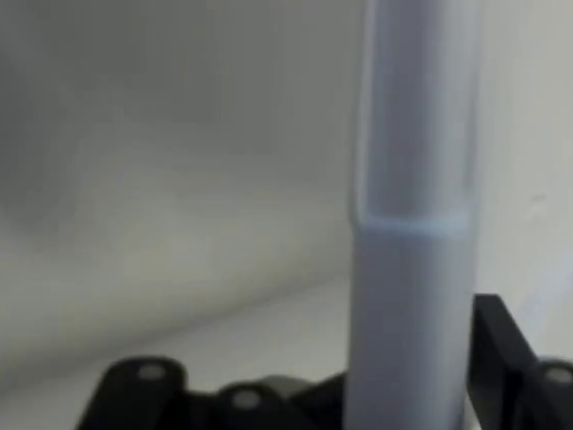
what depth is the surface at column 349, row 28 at 21.7cm
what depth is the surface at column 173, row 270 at 20.1cm
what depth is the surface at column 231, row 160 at 20.3cm
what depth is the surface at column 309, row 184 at 22.8cm
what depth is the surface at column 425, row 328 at 11.8cm
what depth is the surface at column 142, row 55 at 17.2cm
